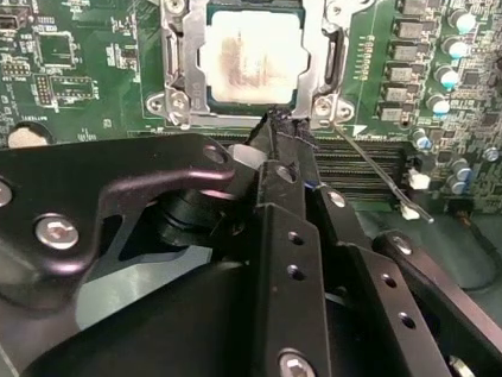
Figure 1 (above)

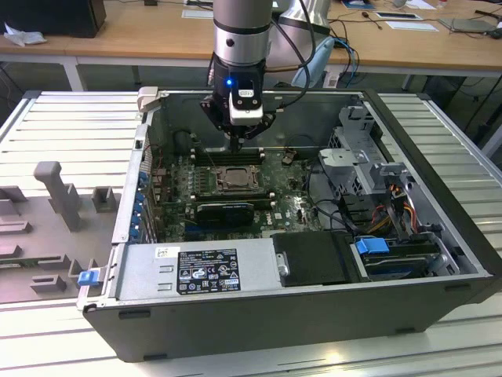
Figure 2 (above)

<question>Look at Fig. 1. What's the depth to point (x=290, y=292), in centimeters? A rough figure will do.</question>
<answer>It's 8 cm away.</answer>
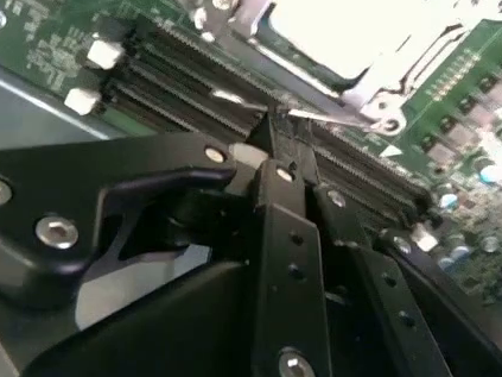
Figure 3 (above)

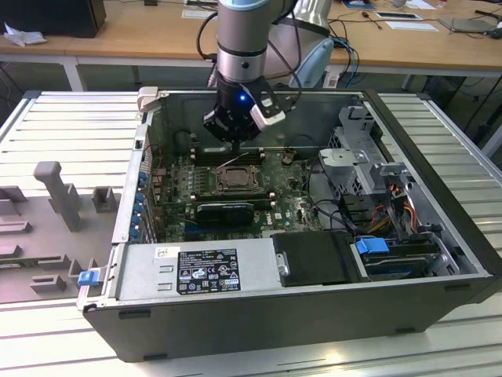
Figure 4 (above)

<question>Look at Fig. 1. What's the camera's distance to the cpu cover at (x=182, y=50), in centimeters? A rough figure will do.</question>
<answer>Roughly 21 cm.</answer>
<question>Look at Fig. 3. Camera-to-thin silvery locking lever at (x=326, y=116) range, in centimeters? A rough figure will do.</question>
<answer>Maybe 18 cm.</answer>
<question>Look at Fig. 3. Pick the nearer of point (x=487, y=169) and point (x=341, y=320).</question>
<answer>Going with point (x=341, y=320).</answer>
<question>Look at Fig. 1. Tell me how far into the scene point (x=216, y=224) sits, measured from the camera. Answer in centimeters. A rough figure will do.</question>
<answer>It's 11 cm away.</answer>
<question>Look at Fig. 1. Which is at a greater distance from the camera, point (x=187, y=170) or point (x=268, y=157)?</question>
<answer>It's point (x=268, y=157).</answer>
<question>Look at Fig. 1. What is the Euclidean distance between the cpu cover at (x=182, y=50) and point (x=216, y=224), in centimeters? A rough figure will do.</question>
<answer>Around 12 cm, point to point.</answer>
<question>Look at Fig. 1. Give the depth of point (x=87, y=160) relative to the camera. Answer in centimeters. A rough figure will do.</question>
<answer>It's roughly 9 cm from the lens.</answer>
